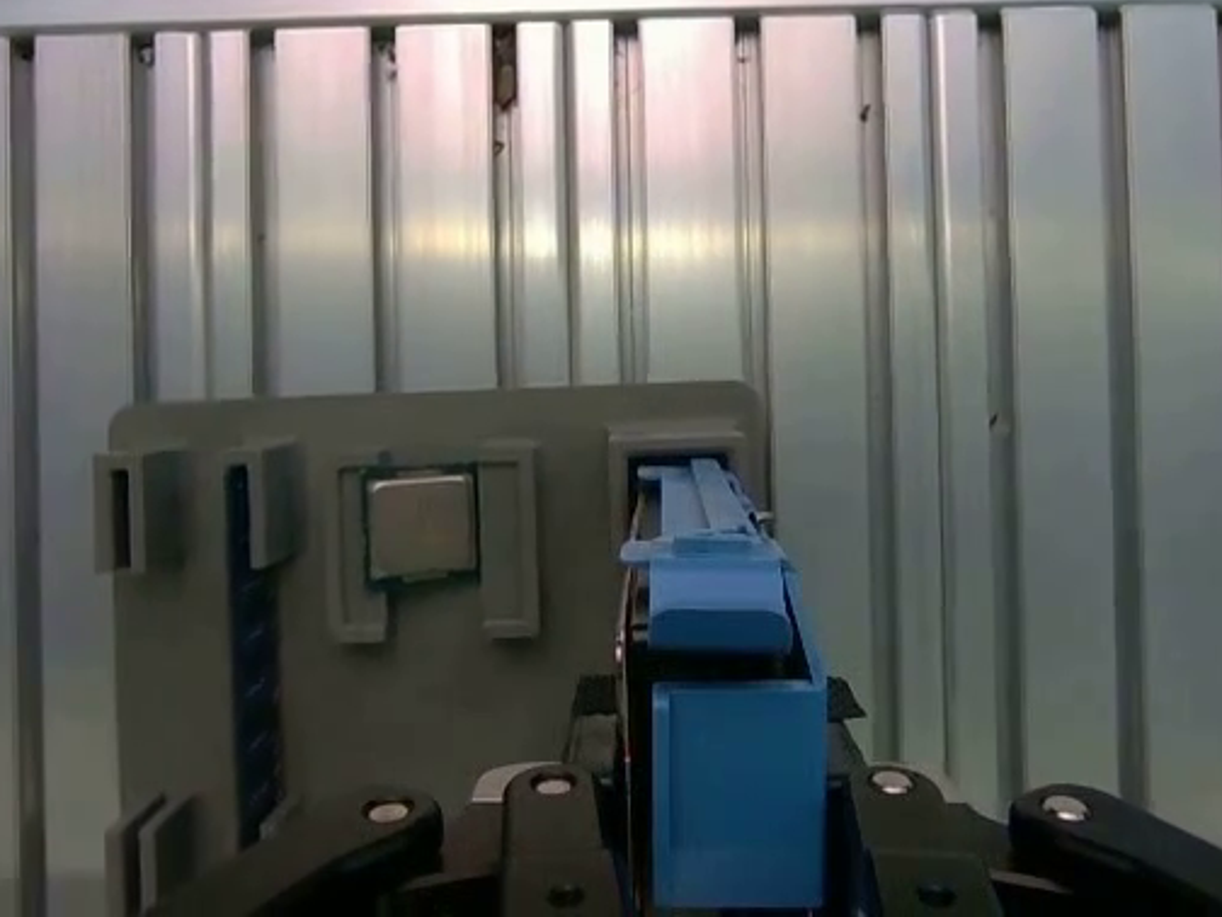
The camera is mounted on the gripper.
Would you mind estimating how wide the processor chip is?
My estimate is 1.3 in.
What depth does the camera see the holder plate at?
Looks like 11.9 in.
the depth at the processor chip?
Close to 11.6 in.
